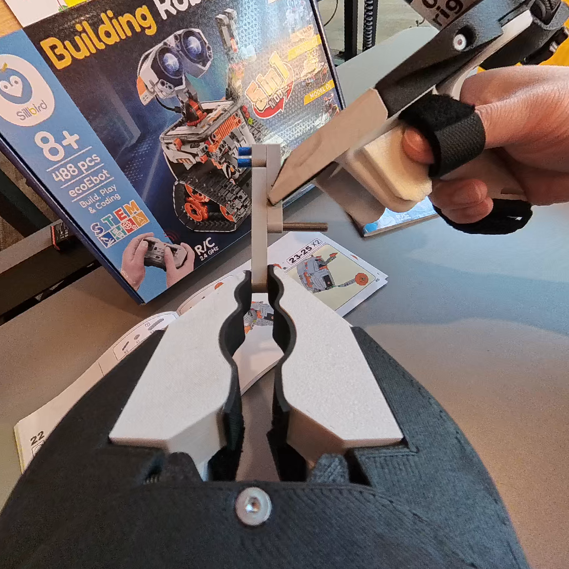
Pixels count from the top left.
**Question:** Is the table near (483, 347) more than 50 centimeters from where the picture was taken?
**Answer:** Nope.

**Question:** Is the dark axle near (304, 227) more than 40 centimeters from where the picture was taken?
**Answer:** Nope.

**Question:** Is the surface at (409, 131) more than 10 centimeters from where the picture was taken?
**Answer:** Yep.

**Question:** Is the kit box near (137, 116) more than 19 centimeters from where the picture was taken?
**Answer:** Yep.

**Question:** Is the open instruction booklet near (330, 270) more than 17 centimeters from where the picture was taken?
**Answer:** Yep.

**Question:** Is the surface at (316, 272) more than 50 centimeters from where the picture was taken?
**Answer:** Nope.

